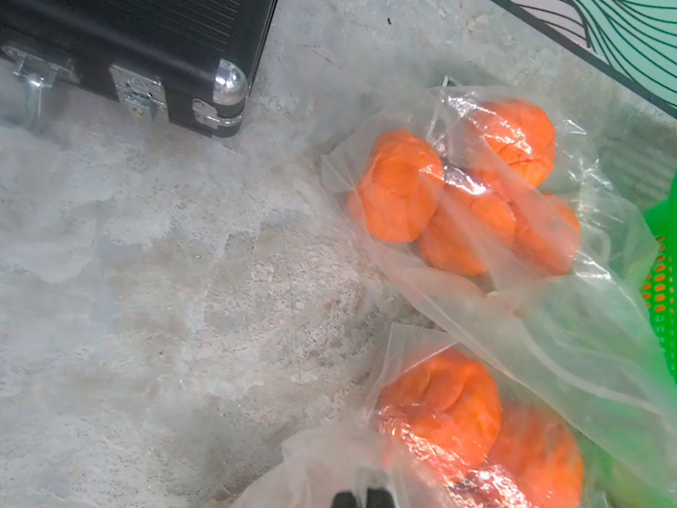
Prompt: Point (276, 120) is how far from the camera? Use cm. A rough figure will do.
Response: 29

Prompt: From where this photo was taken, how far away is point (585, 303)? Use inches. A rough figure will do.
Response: 9

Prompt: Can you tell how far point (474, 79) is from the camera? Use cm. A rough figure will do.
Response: 36

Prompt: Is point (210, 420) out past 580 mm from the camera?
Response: no

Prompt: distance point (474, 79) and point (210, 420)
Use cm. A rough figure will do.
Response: 33

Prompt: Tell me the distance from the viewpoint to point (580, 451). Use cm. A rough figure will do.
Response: 23

